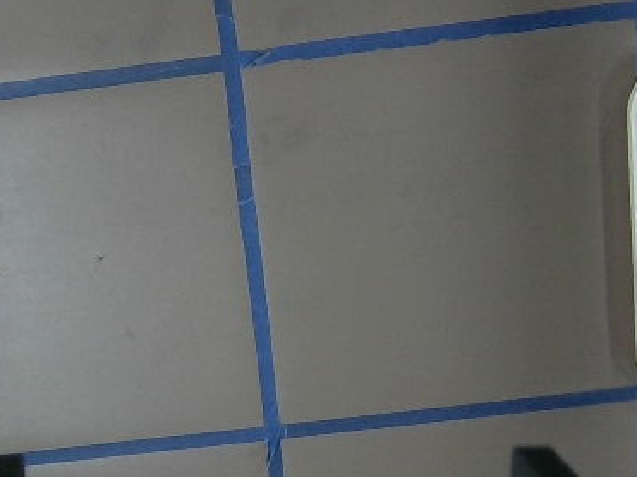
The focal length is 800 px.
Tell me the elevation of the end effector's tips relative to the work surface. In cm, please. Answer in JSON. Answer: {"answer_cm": 32.4}
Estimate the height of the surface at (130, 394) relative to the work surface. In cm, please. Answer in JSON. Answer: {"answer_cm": 0.0}
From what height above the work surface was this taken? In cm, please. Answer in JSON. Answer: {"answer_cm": 46.8}
